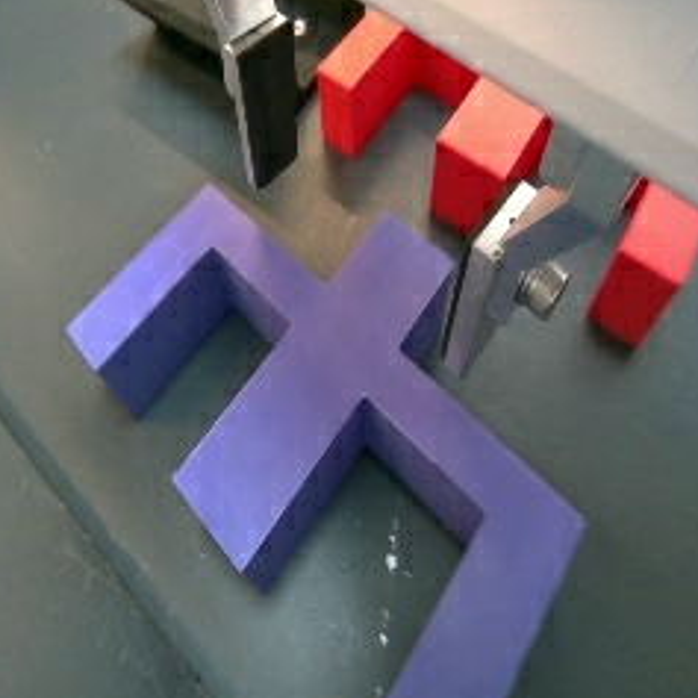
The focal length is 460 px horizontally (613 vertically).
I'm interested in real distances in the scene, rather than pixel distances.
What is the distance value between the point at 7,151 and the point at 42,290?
0.285 feet

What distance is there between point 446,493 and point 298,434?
0.05 meters

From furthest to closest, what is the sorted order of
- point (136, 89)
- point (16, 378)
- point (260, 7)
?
point (136, 89), point (16, 378), point (260, 7)

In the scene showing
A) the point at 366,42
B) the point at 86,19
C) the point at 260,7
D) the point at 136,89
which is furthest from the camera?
the point at 86,19

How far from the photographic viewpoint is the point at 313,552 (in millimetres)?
152

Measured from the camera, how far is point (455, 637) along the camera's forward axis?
0.11 metres

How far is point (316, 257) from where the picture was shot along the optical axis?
20.1 centimetres

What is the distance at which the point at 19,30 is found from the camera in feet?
0.94

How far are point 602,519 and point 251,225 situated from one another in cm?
14.2

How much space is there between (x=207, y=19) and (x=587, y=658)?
0.969 ft

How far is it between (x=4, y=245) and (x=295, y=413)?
176 mm

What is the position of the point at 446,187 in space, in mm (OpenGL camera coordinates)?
(41, 51, -194)

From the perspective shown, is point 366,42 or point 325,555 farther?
point 366,42

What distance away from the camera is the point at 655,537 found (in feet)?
0.49

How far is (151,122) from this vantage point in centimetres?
24.4

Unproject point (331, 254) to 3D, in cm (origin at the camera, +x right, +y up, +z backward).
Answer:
(-0.8, 3.1, -20.1)

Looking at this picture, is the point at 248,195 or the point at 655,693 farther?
the point at 248,195

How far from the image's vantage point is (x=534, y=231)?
0.10 metres

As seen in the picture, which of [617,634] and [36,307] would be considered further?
[36,307]

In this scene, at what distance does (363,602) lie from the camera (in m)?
0.14

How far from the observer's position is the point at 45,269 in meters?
0.21

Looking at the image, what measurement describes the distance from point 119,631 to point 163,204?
0.15 m

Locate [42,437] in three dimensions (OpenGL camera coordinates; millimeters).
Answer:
(-119, -26, -173)
